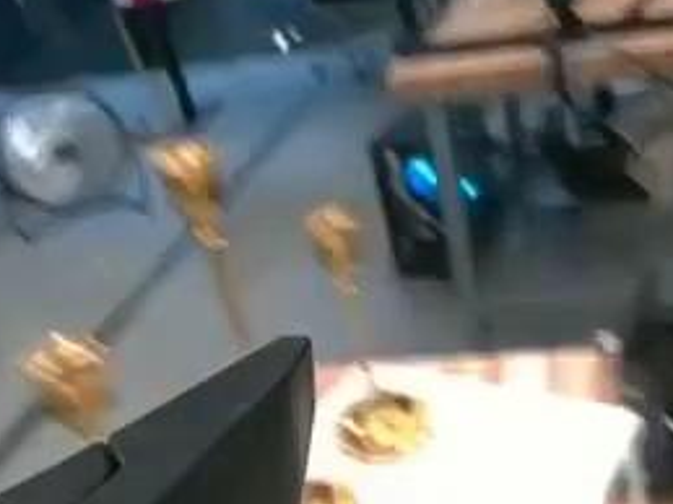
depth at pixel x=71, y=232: 3864 mm
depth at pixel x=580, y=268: 2342 mm
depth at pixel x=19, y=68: 4920 mm
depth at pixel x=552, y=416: 550 mm
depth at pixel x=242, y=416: 84 mm
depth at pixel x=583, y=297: 2205 mm
